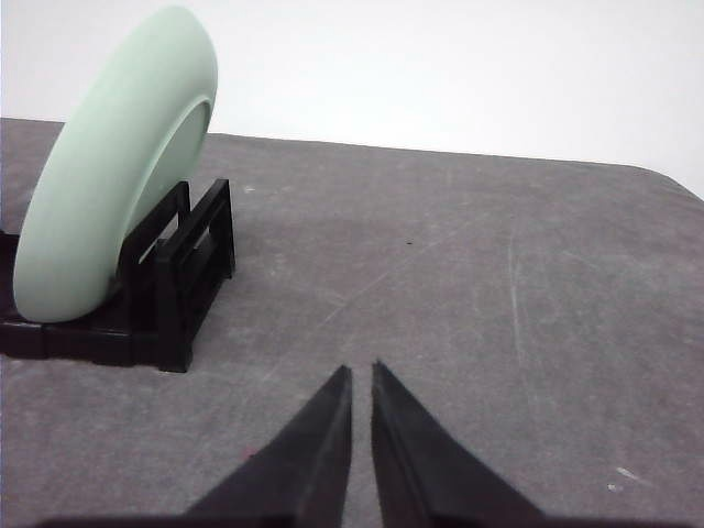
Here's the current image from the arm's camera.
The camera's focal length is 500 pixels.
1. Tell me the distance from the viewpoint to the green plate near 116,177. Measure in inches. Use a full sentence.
The camera sees the green plate near 116,177 at a depth of 8.8 inches.
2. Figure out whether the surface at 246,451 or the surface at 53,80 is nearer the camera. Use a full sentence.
For the surface at 53,80 versus the surface at 246,451, closer to the camera is the surface at 246,451.
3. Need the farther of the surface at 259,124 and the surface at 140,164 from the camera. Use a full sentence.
Of the pair the surface at 259,124 and the surface at 140,164, the one farther out is the surface at 259,124.
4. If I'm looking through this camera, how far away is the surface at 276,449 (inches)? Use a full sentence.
Seen from the camera, the surface at 276,449 lies at a depth of 3.3 inches.
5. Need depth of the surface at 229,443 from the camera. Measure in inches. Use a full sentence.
From the look of it, the surface at 229,443 is 10.1 inches from the camera.
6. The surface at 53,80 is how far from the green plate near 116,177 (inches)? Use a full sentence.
The real-world distance between the green plate near 116,177 and the surface at 53,80 is approximately 23.1 inches.
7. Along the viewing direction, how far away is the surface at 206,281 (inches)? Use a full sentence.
The camera's distance to the surface at 206,281 comes out to 13.5 inches.
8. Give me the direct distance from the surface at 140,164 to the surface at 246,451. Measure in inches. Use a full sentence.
From the surface at 140,164 to the surface at 246,451 it is 5.9 inches.
